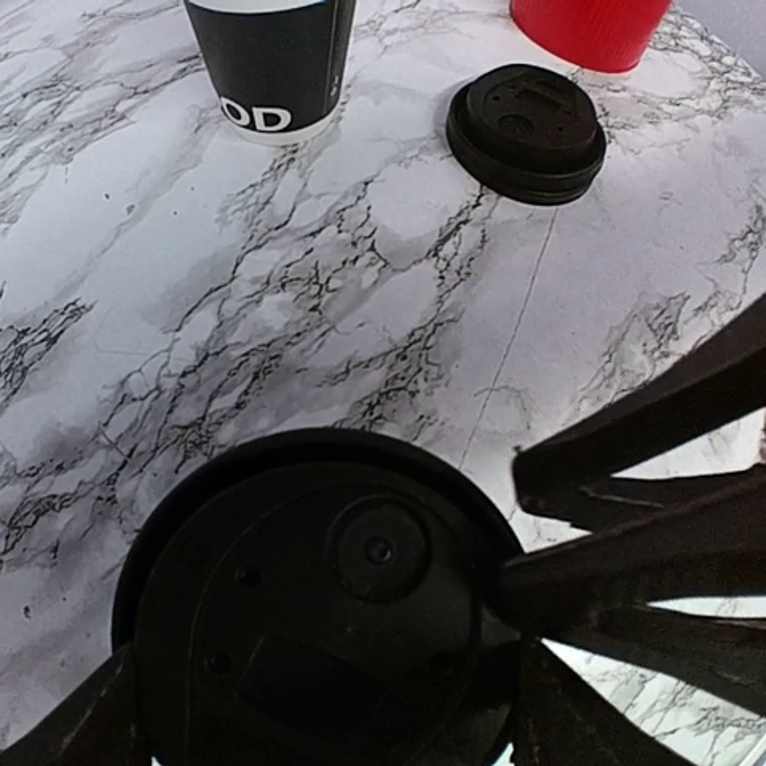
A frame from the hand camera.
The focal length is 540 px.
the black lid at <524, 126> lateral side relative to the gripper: right
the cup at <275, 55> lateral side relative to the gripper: left
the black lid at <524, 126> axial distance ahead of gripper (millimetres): 213
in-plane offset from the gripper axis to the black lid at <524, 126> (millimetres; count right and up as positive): (100, 111)
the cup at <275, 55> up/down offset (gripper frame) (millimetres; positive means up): 136
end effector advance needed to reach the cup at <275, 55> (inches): 7.0
